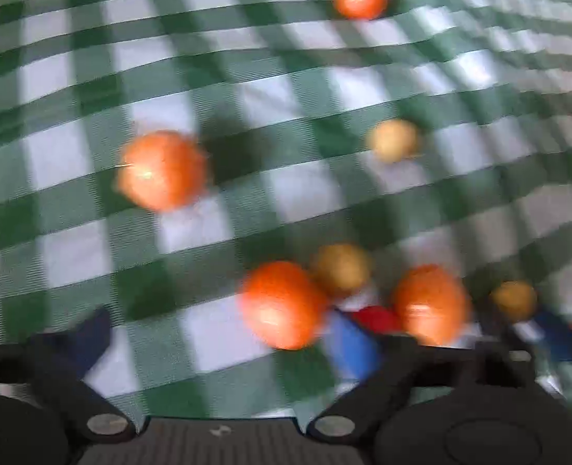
> As seen in the photo, which lies farther from the camera: the point at column 443, row 298 or the point at column 298, row 40?
point at column 298, row 40
> Is the distance from the camera to the point at column 150, row 129 greater than the distance to the point at column 320, row 77? (yes/no)
no
> What's the camera depth reading for the point at column 408, row 184? Report lengths in centimetres. Digits only.
21.5
> Taking depth into account, what's the distance between the point at column 411, row 211 and the point at column 33, row 51? Report lengths in centimetres. Digits only.
25.3
> What's the z-distance of the point at column 33, row 51 from the camera? Report lengths in centimetres. Digits only.
18.9
